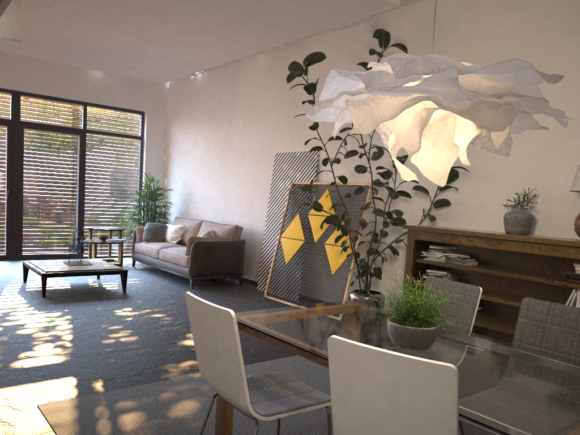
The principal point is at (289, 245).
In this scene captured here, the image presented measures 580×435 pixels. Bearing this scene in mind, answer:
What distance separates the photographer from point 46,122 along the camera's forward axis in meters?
8.94

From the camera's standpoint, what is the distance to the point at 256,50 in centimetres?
707

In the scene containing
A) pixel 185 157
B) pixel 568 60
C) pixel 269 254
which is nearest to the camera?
pixel 568 60

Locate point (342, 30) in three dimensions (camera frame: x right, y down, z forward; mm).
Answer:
(662, -2683, 6266)

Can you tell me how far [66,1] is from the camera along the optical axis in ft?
18.6

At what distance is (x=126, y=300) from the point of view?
6.15 metres

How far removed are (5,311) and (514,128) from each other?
512 cm

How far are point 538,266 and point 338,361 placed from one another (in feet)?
11.2

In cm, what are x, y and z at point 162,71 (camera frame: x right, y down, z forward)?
(-221, -300, 868)

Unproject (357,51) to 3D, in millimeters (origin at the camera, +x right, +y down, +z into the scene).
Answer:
(814, -2350, 6081)

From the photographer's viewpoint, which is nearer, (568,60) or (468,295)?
(468,295)

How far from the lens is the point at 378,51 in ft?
19.1

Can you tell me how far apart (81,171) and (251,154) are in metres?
3.60

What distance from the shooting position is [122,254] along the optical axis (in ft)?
29.1

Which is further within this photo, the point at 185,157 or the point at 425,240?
the point at 185,157

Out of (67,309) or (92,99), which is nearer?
(67,309)

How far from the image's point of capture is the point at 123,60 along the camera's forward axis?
808 centimetres

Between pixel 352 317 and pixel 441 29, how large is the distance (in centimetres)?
372

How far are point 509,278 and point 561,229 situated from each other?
2.04 feet

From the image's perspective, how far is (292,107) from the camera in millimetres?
7053

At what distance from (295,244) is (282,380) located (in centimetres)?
421

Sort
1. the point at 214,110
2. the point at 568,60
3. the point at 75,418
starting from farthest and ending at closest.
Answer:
the point at 214,110
the point at 568,60
the point at 75,418

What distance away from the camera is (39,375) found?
3556 millimetres
